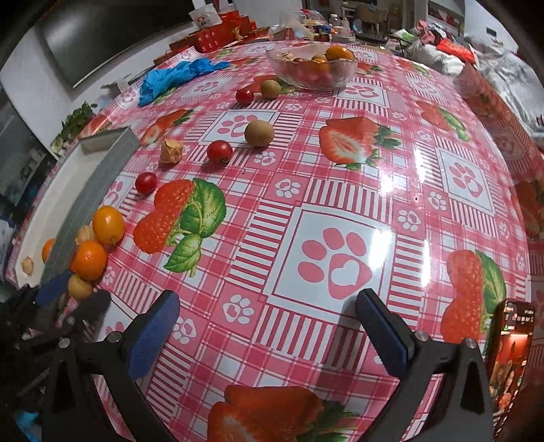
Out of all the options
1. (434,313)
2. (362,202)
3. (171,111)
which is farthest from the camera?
(171,111)

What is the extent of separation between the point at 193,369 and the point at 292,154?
0.182 m

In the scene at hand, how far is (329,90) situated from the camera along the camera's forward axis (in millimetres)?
225

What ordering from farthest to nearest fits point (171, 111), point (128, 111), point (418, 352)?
point (128, 111), point (171, 111), point (418, 352)

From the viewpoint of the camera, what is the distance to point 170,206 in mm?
169

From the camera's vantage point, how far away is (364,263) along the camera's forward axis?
0.120 metres

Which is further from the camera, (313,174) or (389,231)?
(313,174)

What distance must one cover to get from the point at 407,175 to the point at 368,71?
0.261 metres

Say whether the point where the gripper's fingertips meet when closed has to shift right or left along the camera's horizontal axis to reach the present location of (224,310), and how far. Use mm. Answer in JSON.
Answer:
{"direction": "left", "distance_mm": 27}

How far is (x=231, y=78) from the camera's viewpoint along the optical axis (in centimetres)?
29.0

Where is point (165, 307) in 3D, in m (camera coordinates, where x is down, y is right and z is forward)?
(0.037, -0.051, 0.092)

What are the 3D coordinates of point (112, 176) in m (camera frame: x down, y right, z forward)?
(-0.071, -0.194, 0.205)

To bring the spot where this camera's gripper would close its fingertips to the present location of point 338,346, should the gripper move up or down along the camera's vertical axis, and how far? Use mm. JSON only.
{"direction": "down", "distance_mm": 28}

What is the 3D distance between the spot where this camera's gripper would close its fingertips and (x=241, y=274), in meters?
0.020

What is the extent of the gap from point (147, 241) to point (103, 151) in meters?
0.247

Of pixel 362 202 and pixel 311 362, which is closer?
pixel 311 362

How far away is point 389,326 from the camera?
0.230 feet

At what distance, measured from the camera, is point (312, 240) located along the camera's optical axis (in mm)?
133

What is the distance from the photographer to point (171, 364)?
10.8cm

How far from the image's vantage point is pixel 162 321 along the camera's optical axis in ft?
0.285

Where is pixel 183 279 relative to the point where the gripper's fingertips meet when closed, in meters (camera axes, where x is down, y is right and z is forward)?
(-0.004, -0.059, 0.006)

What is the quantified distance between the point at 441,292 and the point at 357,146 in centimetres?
14.0

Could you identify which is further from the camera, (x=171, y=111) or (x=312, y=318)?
(x=171, y=111)

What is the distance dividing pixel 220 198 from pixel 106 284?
0.435 feet

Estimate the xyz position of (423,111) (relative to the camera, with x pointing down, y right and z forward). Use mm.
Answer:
(-165, 213, 187)

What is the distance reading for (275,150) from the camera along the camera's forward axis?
178 millimetres

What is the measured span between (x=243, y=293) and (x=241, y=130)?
6.47 inches
